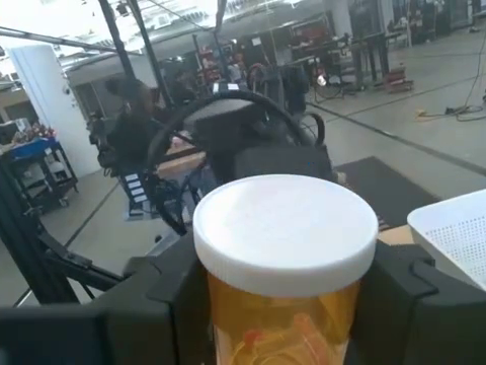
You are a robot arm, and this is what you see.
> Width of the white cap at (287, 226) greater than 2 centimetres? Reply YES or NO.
YES
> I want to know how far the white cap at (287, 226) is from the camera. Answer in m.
0.070 metres
